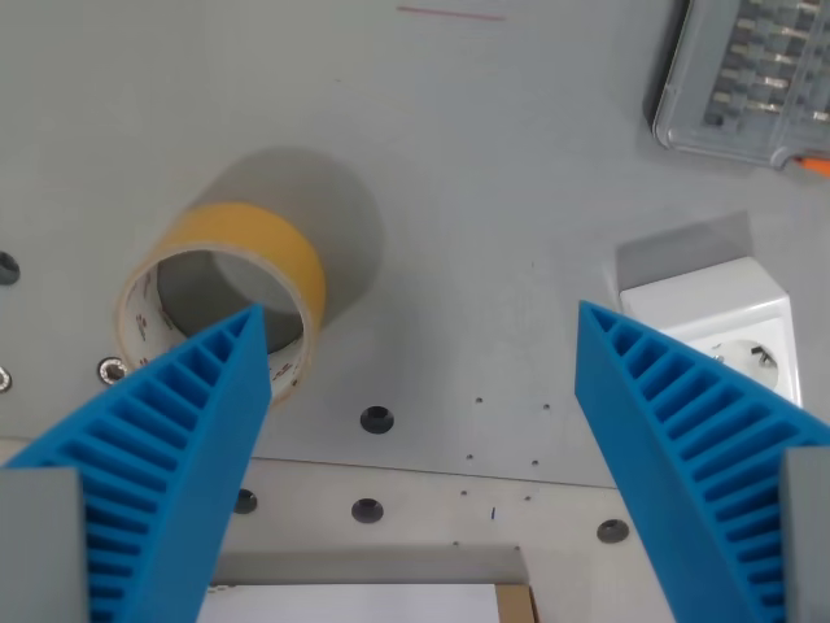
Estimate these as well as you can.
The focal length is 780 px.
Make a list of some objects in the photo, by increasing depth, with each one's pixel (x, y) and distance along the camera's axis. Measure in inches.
yellow tape roll: [258, 236], 13.3 in
white power socket: [734, 313], 13.4 in

